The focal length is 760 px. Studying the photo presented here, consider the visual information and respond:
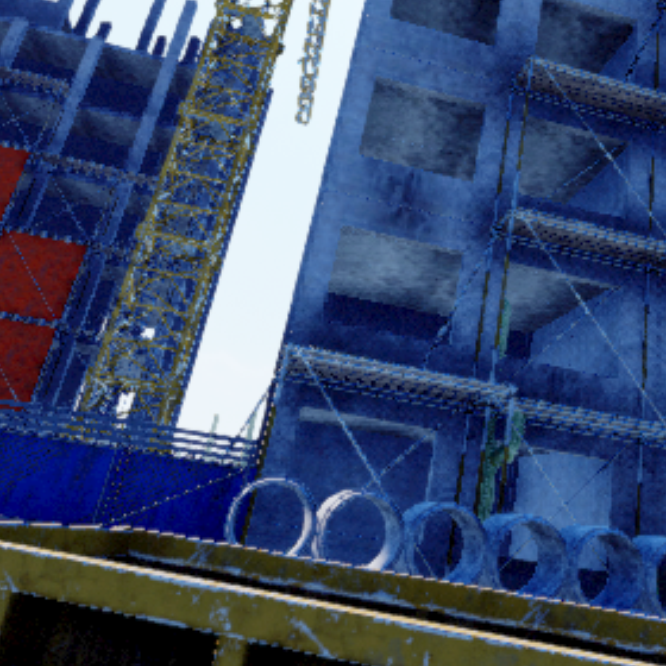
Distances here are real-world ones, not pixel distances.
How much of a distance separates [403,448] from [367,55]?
12203mm

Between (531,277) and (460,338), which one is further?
(531,277)

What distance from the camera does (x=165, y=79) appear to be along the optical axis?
4314cm

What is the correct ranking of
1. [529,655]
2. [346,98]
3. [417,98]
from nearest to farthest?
[529,655]
[346,98]
[417,98]

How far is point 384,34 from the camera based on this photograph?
60.2 ft

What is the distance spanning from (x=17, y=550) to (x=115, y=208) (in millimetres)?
40869

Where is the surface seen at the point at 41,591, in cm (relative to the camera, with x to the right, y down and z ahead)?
(-81, 71, 262)

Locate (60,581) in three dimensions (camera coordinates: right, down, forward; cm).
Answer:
(-75, 68, 261)

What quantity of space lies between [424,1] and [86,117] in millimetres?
27504

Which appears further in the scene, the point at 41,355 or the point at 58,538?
the point at 41,355

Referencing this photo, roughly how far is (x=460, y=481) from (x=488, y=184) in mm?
6797

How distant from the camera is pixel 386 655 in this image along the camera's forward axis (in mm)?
2142

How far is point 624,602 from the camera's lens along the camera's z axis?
472 inches

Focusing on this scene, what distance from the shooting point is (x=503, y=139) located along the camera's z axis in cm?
1813

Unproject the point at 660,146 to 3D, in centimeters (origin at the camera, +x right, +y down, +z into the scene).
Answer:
(865, -486, 1854)

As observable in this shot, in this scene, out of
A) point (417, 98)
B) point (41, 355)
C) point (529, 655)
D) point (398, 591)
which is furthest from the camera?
point (41, 355)

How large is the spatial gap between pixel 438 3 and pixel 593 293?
9.82 metres

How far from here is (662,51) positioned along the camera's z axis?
753 inches

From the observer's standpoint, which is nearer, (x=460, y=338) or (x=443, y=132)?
(x=460, y=338)

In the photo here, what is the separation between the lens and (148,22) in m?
52.3

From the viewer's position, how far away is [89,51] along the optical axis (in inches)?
1694

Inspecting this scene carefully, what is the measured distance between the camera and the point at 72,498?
12803 millimetres

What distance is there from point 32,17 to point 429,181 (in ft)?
129
